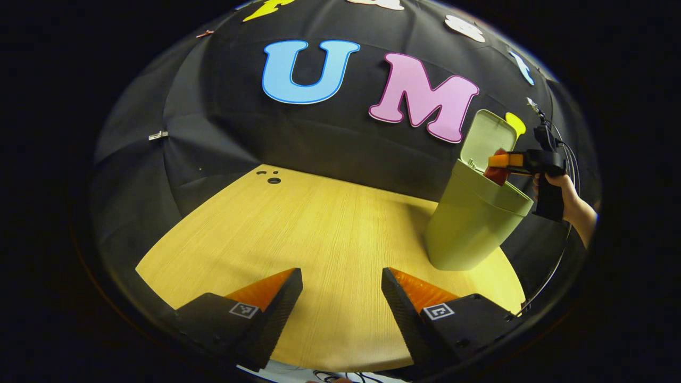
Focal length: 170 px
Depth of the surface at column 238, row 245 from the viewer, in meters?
0.330 m

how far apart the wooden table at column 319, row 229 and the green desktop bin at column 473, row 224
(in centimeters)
37.7 cm

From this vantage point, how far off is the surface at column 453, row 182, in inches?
14.8 in

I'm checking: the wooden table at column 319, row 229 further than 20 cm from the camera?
yep

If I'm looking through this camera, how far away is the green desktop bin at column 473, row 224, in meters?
0.269 m

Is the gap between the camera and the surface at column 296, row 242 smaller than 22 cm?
nope

